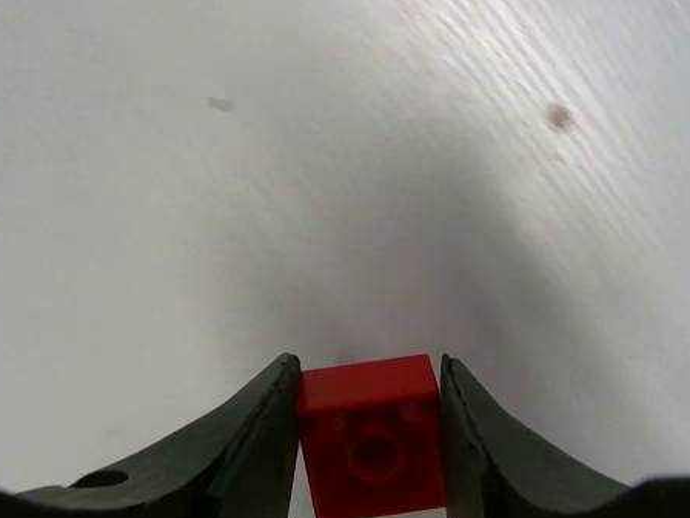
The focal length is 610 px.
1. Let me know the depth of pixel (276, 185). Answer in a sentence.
That's 18.8 cm.
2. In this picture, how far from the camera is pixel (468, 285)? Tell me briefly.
18.3 cm or so.
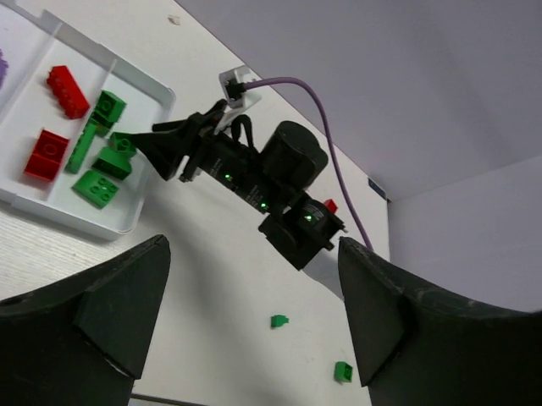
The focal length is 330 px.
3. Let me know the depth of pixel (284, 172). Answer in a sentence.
That's 38.9 cm.
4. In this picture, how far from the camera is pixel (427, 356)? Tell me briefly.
6.6 cm or so.
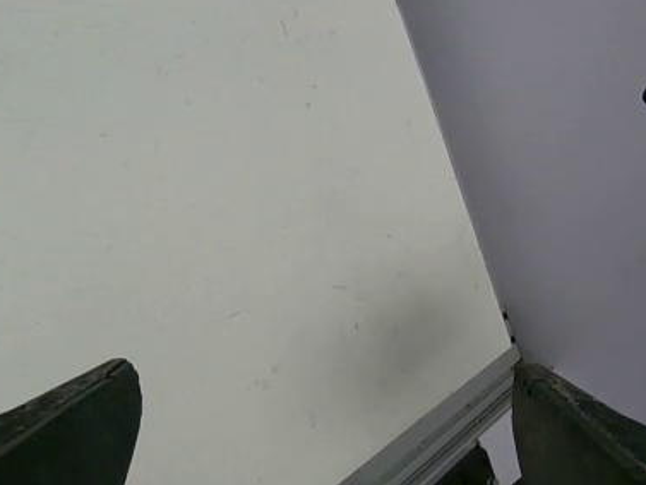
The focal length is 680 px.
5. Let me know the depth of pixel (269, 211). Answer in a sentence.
That's 53.7 cm.
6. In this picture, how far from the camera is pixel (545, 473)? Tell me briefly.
11.8 cm or so.
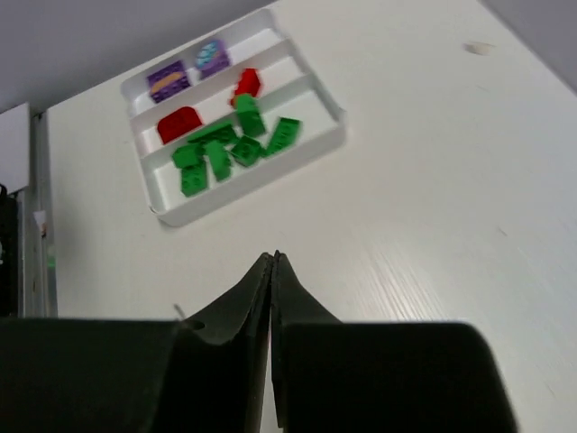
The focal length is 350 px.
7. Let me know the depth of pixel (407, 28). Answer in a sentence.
That's 51.2 cm.
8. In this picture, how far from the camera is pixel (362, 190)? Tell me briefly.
42.8 cm or so.
